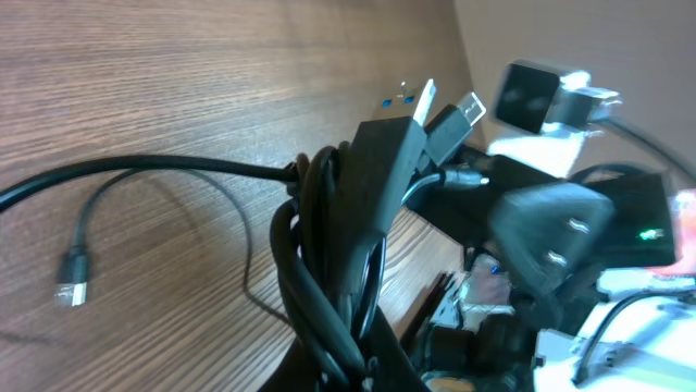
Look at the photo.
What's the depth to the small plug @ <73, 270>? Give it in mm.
212 mm
